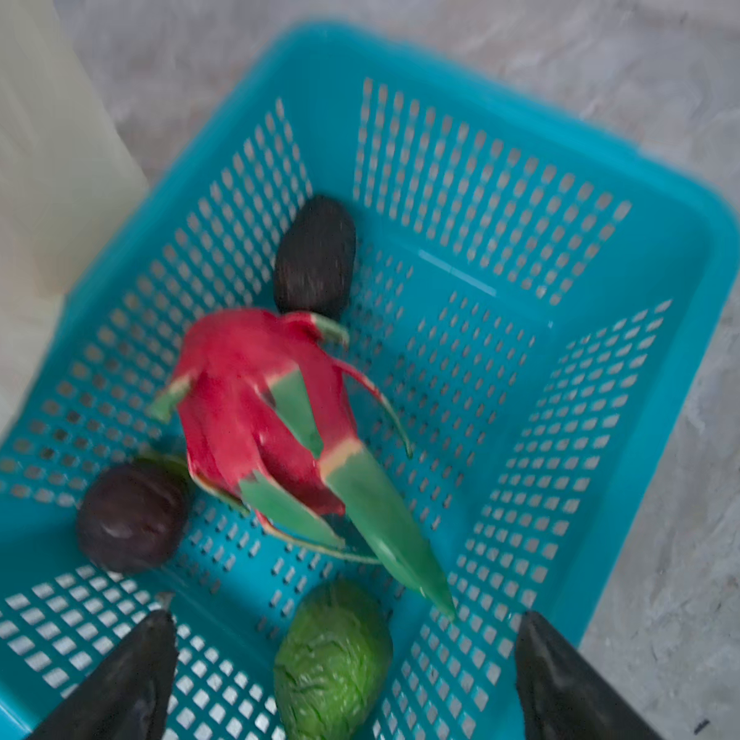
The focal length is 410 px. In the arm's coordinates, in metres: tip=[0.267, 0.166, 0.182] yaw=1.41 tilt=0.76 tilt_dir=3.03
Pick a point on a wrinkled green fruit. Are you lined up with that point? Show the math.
Wrinkled green fruit: at (333, 652)
Going straight down, the gripper lands at: (368, 562)
Offset right in the picture ≈ -0.017 m
Offset up in the picture ≈ -0.036 m
Picture right, in the arm's axes = (cos(yaw), sin(yaw)) = (cos(1.41), sin(1.41)) = (0.160, 0.987)
Picture up, in the arm's axes = (-sin(yaw), cos(yaw)) = (-0.987, 0.160)
Move = offset right * picture right + offset up * picture up = -0.017 * (0.160, 0.987) + (-0.036) * (-0.987, 0.160) = (0.033, -0.023) m
New position = tip + move = (0.267, 0.166) + (0.033, -0.023) = (0.300, 0.143) m
Distance to move = sqrt(0.033^2 + (-0.023)^2) = 0.040 m
Lined up (within 0.02 m)? 0.040 >= 0.02, so no
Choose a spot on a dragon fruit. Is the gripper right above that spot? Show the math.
Dragon fruit: at (264, 409)
Going straight down, the gripper lands at: (368, 562)
Offset right in the picture ≈ -0.046 m
Offset up in the picture ≈ 0.066 m
Picture right, in the arm's axes = (cos(yaw), sin(yaw)) = (cos(1.41), sin(1.41)) = (0.160, 0.987)
Picture up, in the arm's axes = (-sin(yaw), cos(yaw)) = (-0.987, 0.160)
Move = offset right * picture right + offset up * picture up = -0.046 * (0.160, 0.987) + 0.066 * (-0.987, 0.160) = (-0.073, -0.035) m
New position = tip + move = (0.267, 0.166) + (-0.073, -0.035) = (0.194, 0.131) m
Distance to move = sqrt((-0.073)^2 + (-0.035)^2) = 0.081 m
Lined up (within 0.02 m)? 0.081 >= 0.02, so no
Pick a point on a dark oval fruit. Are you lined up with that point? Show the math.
Dark oval fruit: at (316, 254)
Going straight down, the gripper lands at: (368, 562)
Offset right in the picture ≈ -0.031 m
Offset up in the picture ≈ 0.166 m
Picture right, in the arm's axes = (cos(yaw), sin(yaw)) = (cos(1.41), sin(1.41)) = (0.160, 0.987)
Picture up, in the arm's axes = (-sin(yaw), cos(yaw)) = (-0.987, 0.160)
Move = offset right * picture right + offset up * picture up = -0.031 * (0.160, 0.987) + 0.166 * (-0.987, 0.160) = (-0.169, -0.004) m
New position = tip + move = (0.267, 0.166) + (-0.169, -0.004) = (0.098, 0.162) m
Distance to move = sqrt((-0.169)^2 + (-0.004)^2) = 0.169 m
Lined up (within 0.02 m)? 0.169 >= 0.02, so no
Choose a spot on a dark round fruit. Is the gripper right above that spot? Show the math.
Dark round fruit: at (132, 517)
Going straight down, the gripper lands at: (368, 562)
Offset right in the picture ≈ -0.125 m
Offset up in the picture ≈ 0.023 m
Picture right, in the arm's axes = (cos(yaw), sin(yaw)) = (cos(1.41), sin(1.41)) = (0.160, 0.987)
Picture up, in the arm's axes = (-sin(yaw), cos(yaw)) = (-0.987, 0.160)
Move = offset right * picture right + offset up * picture up = -0.125 * (0.160, 0.987) + 0.023 * (-0.987, 0.160) = (-0.043, -0.120) m
New position = tip + move = (0.267, 0.166) + (-0.043, -0.120) = (0.224, 0.046) m
Distance to move = sqrt((-0.043)^2 + (-0.120)^2) = 0.127 m
Lined up (within 0.02 m)? 0.127 >= 0.02, so no
